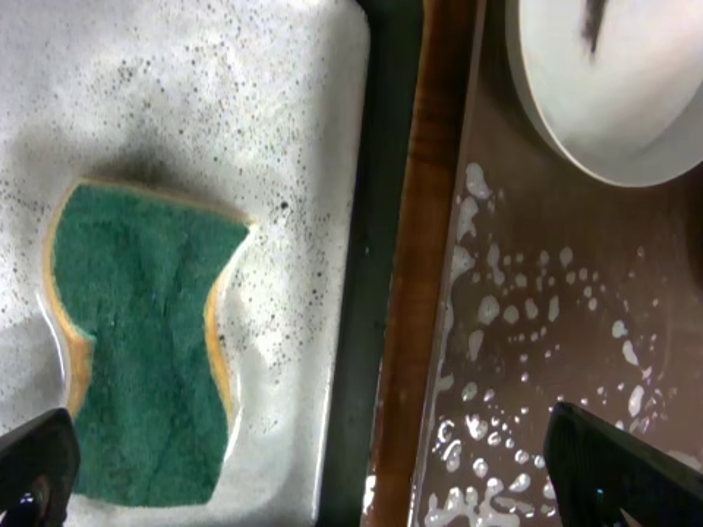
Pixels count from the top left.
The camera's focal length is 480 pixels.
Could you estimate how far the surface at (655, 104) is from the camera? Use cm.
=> 30.5cm
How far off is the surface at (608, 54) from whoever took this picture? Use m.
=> 0.284m
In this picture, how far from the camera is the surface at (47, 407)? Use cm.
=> 17.9cm
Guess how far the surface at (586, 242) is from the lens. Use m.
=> 0.294m
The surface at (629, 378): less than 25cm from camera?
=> no
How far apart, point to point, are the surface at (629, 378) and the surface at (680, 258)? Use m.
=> 0.088m
